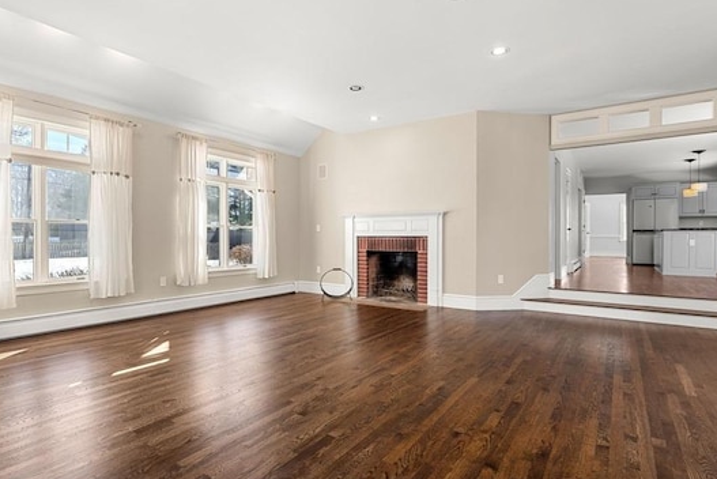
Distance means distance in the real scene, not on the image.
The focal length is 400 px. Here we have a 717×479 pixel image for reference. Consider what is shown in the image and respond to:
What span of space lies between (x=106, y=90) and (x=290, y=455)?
5.01m

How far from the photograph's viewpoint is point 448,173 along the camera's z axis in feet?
21.0

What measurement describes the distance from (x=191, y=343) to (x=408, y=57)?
377cm

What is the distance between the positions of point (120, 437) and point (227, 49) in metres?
3.46

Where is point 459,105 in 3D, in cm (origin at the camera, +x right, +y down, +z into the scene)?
(142, -191, 583)

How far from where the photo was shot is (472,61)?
4.32 metres

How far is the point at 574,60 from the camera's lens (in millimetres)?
4311

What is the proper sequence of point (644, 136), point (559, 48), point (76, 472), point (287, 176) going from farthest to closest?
point (287, 176)
point (644, 136)
point (559, 48)
point (76, 472)

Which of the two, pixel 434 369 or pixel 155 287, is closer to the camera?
pixel 434 369

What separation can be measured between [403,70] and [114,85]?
11.7 feet

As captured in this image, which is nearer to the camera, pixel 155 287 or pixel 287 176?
pixel 155 287

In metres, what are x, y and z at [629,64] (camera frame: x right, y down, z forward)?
(2.87, -1.86, 4.45)

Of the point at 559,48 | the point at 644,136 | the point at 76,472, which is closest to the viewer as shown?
the point at 76,472

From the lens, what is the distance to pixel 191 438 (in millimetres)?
2164

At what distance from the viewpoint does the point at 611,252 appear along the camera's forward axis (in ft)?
48.4

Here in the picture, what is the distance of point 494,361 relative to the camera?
3680mm

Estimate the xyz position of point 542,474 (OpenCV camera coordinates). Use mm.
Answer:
(851, 1095, 1926)

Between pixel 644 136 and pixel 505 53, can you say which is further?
pixel 644 136

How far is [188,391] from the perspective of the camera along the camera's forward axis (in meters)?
2.86

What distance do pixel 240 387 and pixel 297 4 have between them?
3004 millimetres

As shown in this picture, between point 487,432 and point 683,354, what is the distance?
2831 millimetres

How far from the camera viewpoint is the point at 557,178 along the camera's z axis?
710 cm

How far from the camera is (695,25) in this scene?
369cm
